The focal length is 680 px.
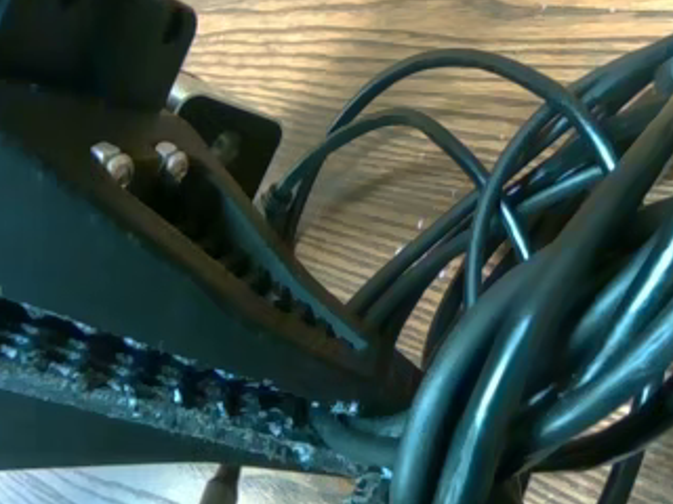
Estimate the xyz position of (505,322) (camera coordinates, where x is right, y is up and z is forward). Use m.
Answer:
(0.020, -0.008, 0.079)

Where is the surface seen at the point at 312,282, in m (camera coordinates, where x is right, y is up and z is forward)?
(-0.004, -0.005, 0.123)

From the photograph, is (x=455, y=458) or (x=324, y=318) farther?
(x=324, y=318)

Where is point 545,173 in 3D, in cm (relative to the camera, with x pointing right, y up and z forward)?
(4.6, 1.7, 14.5)

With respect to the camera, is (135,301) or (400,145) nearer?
(135,301)

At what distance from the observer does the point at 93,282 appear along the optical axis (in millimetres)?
92

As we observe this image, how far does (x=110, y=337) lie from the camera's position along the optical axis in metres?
0.102

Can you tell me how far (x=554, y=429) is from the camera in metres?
0.079

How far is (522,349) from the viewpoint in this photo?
7.7 centimetres

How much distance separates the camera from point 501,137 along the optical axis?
195mm

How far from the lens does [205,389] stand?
4.02 inches

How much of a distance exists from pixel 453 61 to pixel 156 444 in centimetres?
14.4

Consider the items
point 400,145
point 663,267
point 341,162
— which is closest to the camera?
point 663,267

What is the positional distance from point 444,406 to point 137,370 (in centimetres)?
4.5

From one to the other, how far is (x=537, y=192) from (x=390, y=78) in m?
0.097

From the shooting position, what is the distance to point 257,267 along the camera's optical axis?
124 mm

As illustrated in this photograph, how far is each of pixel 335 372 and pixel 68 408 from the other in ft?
0.114

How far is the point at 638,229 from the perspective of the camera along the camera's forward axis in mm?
84

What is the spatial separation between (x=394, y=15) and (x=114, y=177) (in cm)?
17.5

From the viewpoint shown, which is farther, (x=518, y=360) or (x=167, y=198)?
(x=167, y=198)

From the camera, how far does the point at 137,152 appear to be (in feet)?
0.375

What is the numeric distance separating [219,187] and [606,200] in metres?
0.072

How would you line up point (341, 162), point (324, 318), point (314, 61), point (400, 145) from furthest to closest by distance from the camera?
point (314, 61) → point (341, 162) → point (400, 145) → point (324, 318)
